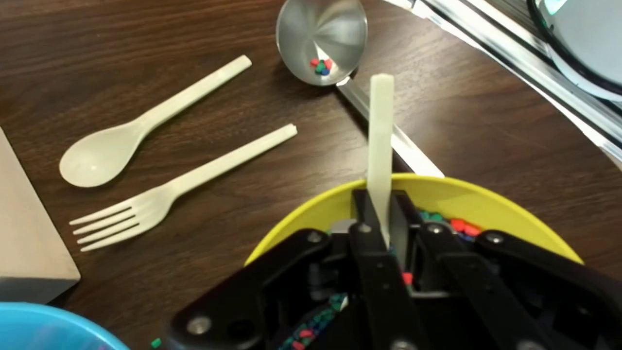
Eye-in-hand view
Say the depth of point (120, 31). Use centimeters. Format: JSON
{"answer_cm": 27.7}
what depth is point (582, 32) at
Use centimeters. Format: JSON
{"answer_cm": 37.2}
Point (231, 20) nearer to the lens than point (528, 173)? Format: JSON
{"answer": false}
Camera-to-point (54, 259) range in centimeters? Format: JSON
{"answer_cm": 20.8}
